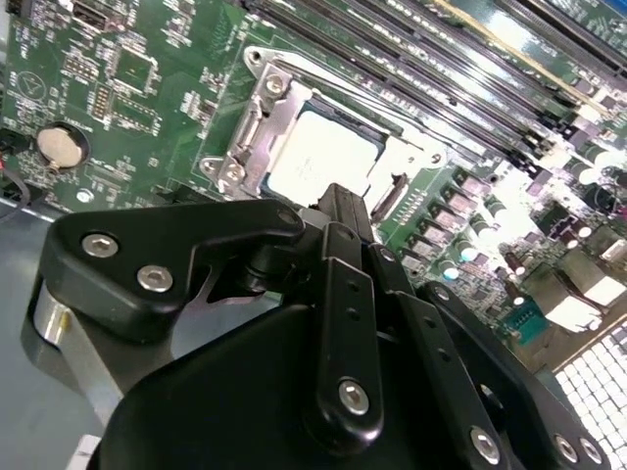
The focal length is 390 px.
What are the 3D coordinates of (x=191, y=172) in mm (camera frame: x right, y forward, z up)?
(-60, 193, 30)

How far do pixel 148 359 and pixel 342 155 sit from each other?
0.426 ft

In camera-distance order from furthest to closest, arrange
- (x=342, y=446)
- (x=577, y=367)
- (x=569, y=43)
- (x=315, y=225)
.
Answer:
(x=577, y=367), (x=569, y=43), (x=315, y=225), (x=342, y=446)

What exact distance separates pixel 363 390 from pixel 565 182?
18.0 cm

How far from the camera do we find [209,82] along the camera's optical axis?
170 millimetres

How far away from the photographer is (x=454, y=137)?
17.9cm

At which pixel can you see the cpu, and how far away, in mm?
[318,157], 178 mm

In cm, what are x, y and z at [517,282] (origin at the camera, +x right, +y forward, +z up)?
(11.9, 22.3, -2.9)

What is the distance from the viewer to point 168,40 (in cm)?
16.2

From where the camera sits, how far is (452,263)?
213 millimetres

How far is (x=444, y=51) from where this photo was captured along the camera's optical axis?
0.16 m

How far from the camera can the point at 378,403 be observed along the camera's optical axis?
64 millimetres

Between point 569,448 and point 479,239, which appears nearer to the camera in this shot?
point 569,448

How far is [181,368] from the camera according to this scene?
6.2cm

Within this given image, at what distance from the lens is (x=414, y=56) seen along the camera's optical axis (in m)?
0.16

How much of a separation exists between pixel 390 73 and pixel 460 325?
109 millimetres

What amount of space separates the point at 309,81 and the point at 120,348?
0.13m

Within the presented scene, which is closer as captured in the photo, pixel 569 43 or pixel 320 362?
pixel 320 362
